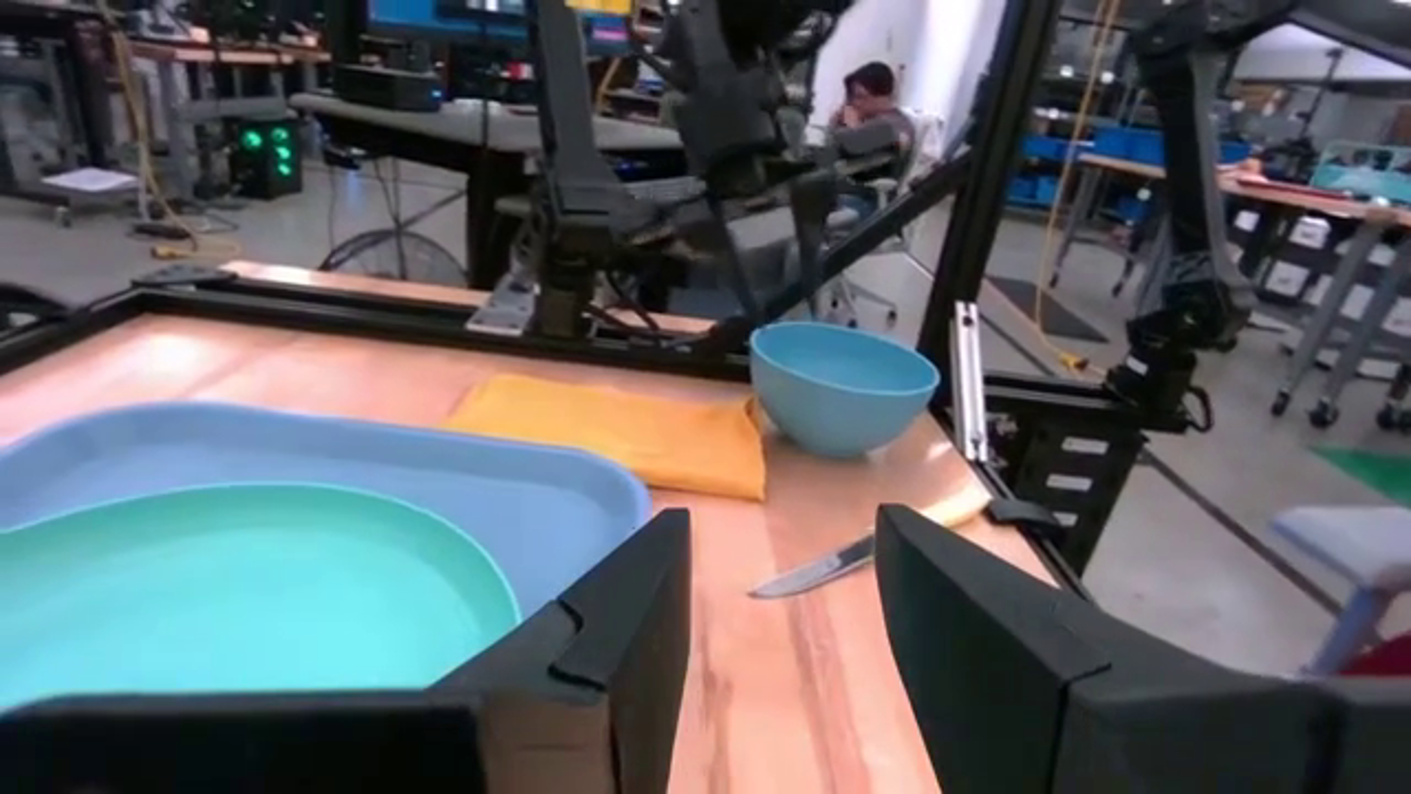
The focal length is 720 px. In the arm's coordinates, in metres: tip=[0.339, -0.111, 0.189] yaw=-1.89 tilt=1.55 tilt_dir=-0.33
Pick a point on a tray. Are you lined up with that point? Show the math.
Tray: at (530, 477)
Spot straight below the gripper: below the image
Gap right in the image ≈ -0.098 m
Gap up in the image ≈ 0.319 m
Image right, in the arm's axes = (cos(yaw), sin(yaw)) = (cos(-1.89), sin(-1.89)) = (-0.314, -0.949)
Image up, in the arm's axes = (-sin(yaw), cos(yaw)) = (0.949, -0.314)
Move = gap right × image right + gap up × image up = -0.098 × (-0.314, -0.949) + 0.319 × (0.949, -0.314) = (0.334, -0.007) m
Goal = tip + move = (0.339, -0.111) + (0.334, -0.007) = (0.673, -0.118) m
Length of the move = √(0.334² + (-0.007)²) = 0.334 m
Lined up (within 0.02 m)? 0.334 ≥ 0.02, so no
